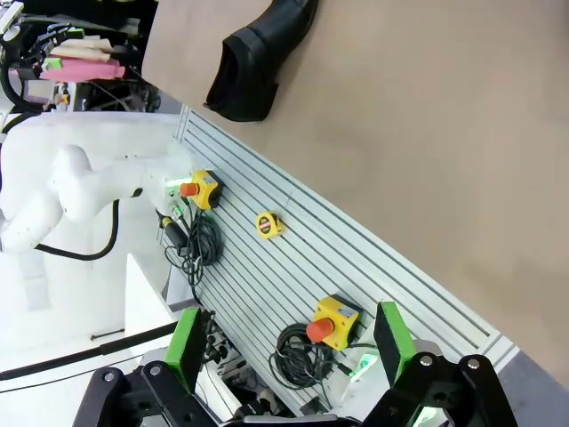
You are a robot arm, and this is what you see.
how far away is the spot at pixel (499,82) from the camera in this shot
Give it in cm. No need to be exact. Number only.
27
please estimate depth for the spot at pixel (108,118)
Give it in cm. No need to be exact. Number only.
171
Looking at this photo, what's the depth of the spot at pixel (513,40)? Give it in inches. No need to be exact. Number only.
10
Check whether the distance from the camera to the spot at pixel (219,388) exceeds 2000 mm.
no
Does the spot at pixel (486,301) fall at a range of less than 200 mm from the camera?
no
